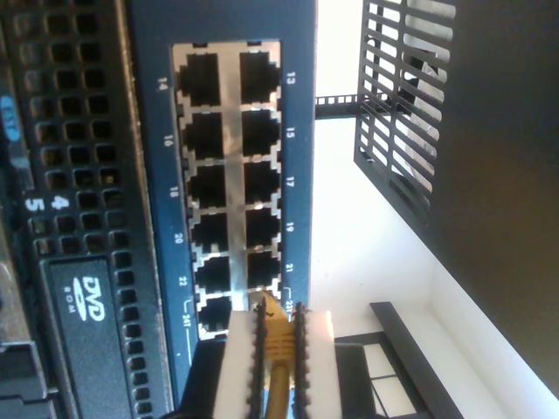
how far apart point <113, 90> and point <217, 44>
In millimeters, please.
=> roughly 27 millimeters
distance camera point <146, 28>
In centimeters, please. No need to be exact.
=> About 12 centimeters from the camera.
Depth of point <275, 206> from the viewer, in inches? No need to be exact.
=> 6 inches or so.
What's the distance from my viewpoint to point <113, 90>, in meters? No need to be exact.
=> 0.12 meters or so.
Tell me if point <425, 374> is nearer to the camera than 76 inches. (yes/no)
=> no
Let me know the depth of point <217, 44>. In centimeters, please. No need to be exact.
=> Around 13 centimeters.
